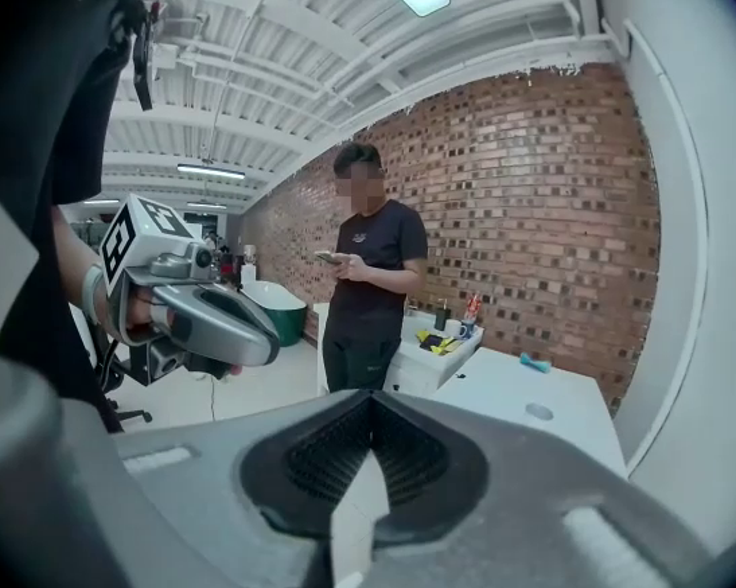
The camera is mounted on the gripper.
lens-to-spot at <307, 335> distance: 264 centimetres
lens-to-spot at <246, 194> distance: 461 centimetres
lens-to-spot at <328, 296> distance: 222 centimetres
lens-to-spot at <370, 365> distance: 83 centimetres
lens-to-spot at <229, 240> distance: 519 centimetres
lens-to-spot at <463, 144> distance: 104 centimetres
dist the spot at <307, 335> to the spot at <209, 136>: 342 centimetres
the spot at <209, 136> depth value: 216 centimetres
